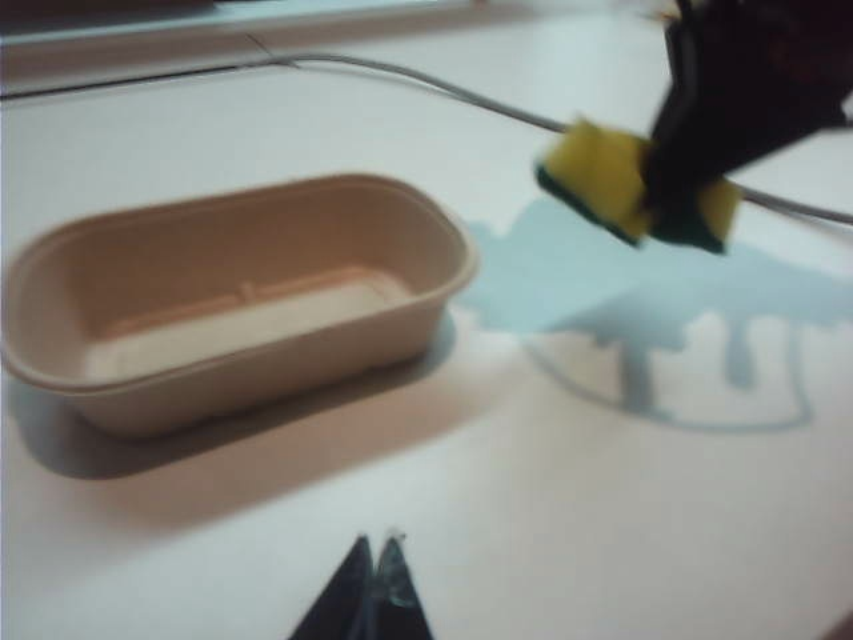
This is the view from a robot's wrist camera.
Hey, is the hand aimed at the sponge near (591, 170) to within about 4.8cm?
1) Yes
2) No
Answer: 2)
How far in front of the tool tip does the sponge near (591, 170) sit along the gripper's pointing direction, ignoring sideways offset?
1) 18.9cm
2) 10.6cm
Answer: 1)
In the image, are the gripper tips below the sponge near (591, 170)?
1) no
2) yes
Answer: 2)
